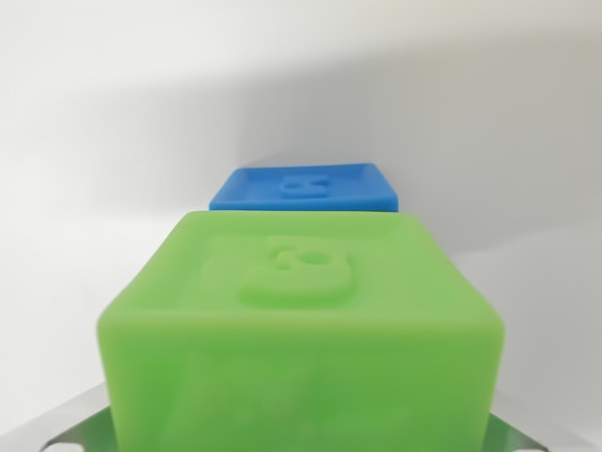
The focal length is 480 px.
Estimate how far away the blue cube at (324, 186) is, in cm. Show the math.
Real size ~ 5.4 cm
Edges: (222, 186), (391, 187)
Size in the image = sqrt((391 - 222)**2 + (187 - 186)**2) = 169 px
Depth = focal length * real size / size in the image = 480 * 5.4 / 169 = 15.3 cm
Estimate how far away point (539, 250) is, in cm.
18.8
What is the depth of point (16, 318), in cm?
19.9
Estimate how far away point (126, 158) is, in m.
0.179
